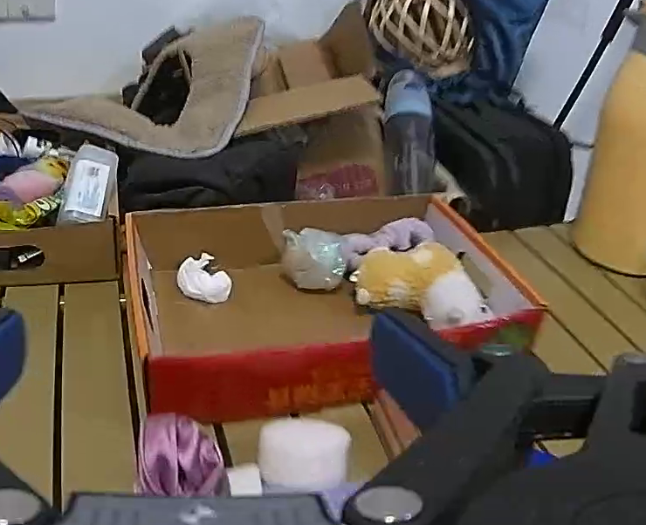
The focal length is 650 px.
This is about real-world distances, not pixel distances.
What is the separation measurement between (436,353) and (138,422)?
1.297ft

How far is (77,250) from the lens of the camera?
1.931ft

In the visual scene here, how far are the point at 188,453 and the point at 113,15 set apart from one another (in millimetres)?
900

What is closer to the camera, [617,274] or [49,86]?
[617,274]

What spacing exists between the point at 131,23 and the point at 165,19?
6.2 centimetres

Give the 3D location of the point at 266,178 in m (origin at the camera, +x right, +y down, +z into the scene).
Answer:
(-0.063, -0.094, 0.723)

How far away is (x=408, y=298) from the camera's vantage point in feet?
1.968

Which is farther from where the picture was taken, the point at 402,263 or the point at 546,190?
the point at 546,190

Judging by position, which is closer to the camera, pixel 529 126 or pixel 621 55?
pixel 529 126

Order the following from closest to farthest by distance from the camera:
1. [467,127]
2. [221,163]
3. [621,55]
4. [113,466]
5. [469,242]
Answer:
[113,466], [469,242], [221,163], [467,127], [621,55]

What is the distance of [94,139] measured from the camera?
2.478ft

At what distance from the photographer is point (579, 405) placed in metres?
0.096

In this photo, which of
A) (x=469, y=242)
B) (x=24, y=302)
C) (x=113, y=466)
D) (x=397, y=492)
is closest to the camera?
(x=397, y=492)

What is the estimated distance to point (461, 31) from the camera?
3.547 ft

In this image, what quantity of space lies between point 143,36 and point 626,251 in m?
0.864

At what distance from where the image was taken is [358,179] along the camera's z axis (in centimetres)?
87.4

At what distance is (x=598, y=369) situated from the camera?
57.1 centimetres

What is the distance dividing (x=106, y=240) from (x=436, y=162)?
0.486 metres

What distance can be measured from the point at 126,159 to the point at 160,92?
0.237 metres

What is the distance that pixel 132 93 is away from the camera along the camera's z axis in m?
1.020

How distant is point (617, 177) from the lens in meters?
0.689

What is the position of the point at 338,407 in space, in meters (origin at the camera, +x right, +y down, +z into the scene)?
(0.014, 0.114, 0.506)

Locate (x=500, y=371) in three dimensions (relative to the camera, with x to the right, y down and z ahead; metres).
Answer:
(0.029, 0.018, 0.101)
